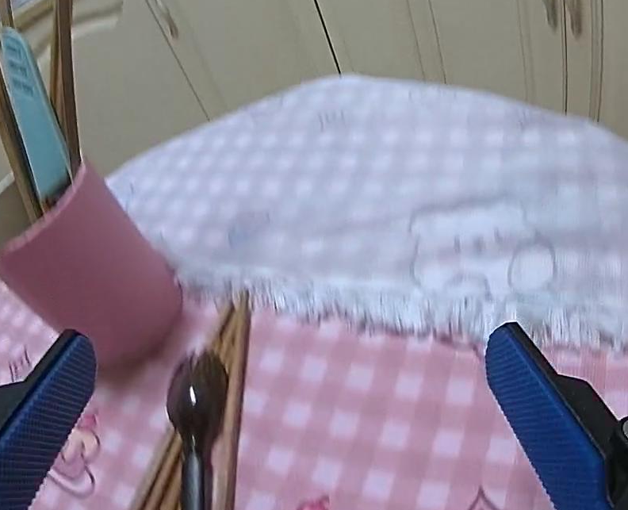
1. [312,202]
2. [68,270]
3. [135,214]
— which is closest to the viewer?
[68,270]

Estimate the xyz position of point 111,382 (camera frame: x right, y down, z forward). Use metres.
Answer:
(-0.120, 0.080, 0.271)

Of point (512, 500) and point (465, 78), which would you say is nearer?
point (512, 500)

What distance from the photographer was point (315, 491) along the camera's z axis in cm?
20.1

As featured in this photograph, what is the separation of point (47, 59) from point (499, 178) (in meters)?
1.090

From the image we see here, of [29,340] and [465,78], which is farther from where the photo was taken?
[465,78]

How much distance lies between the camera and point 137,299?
0.258 metres

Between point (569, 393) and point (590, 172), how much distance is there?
0.711ft

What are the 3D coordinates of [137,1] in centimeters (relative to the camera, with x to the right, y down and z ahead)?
(-42.3, -59.7, 100.5)

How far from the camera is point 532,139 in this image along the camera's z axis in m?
0.284

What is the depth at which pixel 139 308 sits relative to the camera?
10.27 inches

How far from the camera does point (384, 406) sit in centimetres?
21.8

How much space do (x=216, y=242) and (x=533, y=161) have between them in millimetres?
206

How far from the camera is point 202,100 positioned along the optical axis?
1.259m

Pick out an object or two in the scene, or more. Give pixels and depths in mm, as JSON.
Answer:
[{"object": "white cloth", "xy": [446, 212], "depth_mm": 272}]

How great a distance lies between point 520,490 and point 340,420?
89 mm

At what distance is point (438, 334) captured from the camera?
0.759 ft

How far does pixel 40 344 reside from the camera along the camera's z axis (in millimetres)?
308
